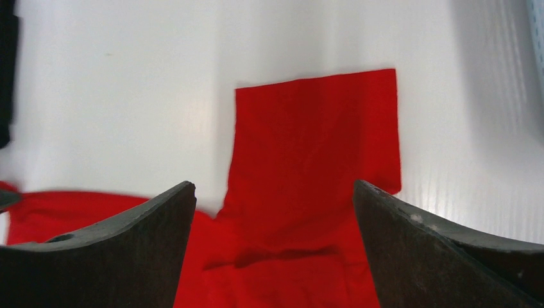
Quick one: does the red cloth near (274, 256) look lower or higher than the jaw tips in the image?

In the image, the red cloth near (274, 256) appears lower than the jaw tips.

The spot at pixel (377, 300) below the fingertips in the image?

Yes.

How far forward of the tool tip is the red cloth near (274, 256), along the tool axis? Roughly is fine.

0.02 m in the pointing direction.

